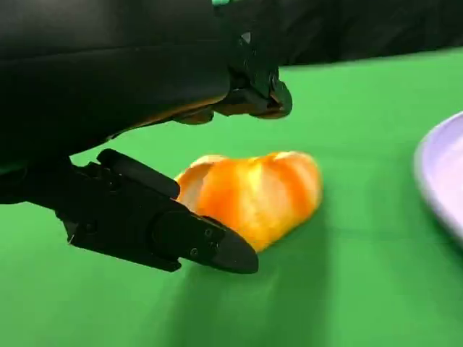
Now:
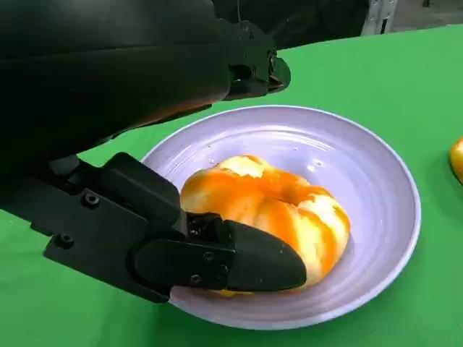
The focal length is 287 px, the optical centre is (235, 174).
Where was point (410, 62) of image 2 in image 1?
out of view
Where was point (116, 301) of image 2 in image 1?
[434, 303]
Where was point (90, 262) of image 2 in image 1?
on the gripper
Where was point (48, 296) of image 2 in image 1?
[333, 276]
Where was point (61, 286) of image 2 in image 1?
[345, 268]
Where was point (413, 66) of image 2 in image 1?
out of view
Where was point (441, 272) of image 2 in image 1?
out of view
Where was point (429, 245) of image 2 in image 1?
out of view
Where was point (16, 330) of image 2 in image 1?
[308, 304]
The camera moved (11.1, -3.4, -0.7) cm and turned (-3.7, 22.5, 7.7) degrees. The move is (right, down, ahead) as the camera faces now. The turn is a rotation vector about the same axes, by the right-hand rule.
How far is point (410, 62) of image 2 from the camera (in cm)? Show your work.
In image 1: out of view, so can't triangulate
Depth by eye ≈ 35.6 cm
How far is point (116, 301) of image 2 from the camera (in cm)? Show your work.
In image 1: (434, 303)
Lens distortion: small
Corrected for the turn = (434, 303) rotated by (3.7, -22.5, -7.7) degrees = (306, 246)
Disparity in x = 306 − 116 = 190 px
Pixels from centre = 306 − 235 = 71 px
Depth = (focal length × move right − pixels from centre × move ahead) ÷ disparity = (287 × 11.1 − 71 × (-0.7)) ÷ 190 = (3185.7 − (-49.7)) ÷ 190 = 3235.4 ÷ 190 = 17.0 cm
